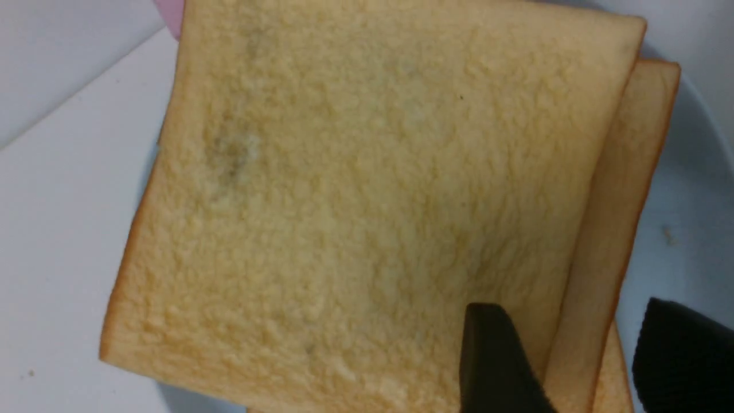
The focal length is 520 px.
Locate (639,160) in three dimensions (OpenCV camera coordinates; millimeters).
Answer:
(67, -13, 130)

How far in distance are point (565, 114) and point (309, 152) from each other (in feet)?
0.21

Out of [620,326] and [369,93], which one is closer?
[369,93]

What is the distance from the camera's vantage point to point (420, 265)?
0.421ft

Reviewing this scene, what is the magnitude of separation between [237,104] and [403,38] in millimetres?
47

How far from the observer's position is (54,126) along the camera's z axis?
21.5 cm

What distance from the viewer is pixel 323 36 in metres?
0.13

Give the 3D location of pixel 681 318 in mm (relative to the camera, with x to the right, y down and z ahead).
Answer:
(63, 22, 106)

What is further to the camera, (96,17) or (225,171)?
(96,17)

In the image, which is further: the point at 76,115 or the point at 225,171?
the point at 76,115

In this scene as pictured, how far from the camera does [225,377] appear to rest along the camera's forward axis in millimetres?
133

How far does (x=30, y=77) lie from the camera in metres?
0.20

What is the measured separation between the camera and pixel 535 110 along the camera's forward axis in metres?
0.12

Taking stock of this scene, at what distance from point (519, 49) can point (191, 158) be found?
0.290ft

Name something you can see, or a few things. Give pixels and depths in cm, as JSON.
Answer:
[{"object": "covering slice", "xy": [367, 201], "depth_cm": 13.0}]

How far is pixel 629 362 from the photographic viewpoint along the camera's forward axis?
4.54 inches

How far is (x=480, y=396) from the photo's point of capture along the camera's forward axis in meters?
0.08
